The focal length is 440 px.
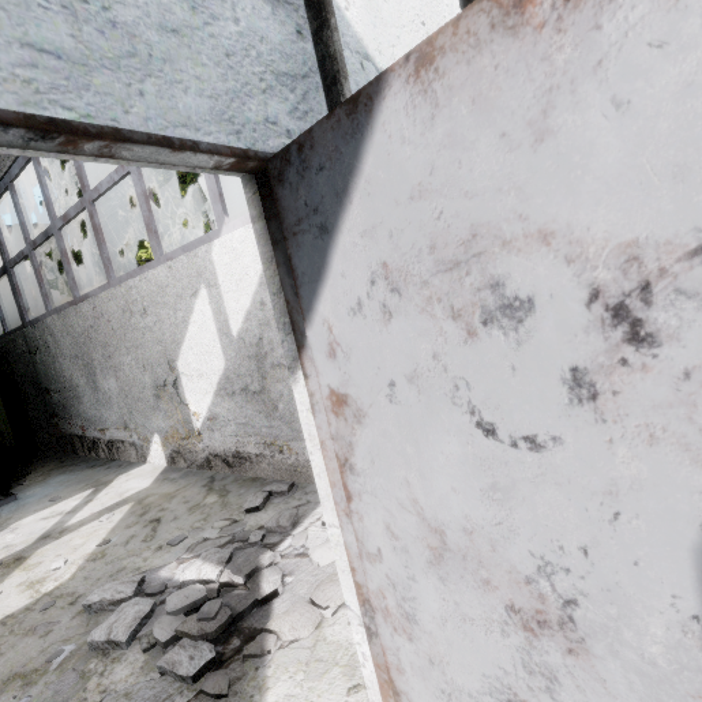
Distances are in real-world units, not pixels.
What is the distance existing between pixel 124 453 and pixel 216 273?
161 inches

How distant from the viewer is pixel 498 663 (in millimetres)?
1139

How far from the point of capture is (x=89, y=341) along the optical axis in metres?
6.70

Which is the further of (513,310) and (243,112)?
(243,112)

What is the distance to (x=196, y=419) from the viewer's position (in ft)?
17.6

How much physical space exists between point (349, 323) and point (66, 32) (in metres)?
0.91

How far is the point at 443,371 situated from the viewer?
3.40 ft

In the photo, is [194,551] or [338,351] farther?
[194,551]

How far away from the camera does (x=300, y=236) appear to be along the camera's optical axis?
4.23ft

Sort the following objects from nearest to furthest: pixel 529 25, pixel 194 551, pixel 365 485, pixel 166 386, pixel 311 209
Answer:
1. pixel 529 25
2. pixel 311 209
3. pixel 365 485
4. pixel 194 551
5. pixel 166 386

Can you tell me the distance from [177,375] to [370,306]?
189 inches

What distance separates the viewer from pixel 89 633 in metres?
2.74

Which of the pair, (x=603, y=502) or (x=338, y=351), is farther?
(x=338, y=351)

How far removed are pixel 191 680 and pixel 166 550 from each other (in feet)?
5.48

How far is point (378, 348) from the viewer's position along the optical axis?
1173 mm

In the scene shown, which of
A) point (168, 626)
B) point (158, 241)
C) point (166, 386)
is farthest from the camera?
point (166, 386)

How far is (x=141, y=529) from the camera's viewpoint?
4151 mm

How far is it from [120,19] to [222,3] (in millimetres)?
382

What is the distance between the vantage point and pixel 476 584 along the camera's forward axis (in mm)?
1126

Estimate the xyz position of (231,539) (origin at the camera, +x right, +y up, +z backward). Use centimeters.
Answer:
(-100, -156, -356)

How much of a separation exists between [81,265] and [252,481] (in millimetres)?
22787

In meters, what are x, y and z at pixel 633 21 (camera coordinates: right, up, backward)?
(0.40, 0.47, -0.65)

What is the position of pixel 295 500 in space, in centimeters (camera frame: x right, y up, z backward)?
(-53, -141, -405)
